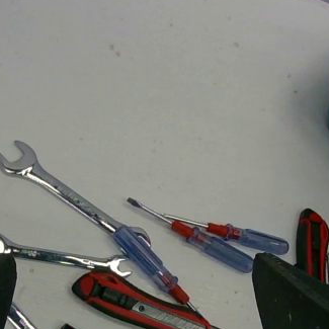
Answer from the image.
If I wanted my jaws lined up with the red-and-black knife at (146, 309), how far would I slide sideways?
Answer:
Roughly 0.4 centimetres to the right.
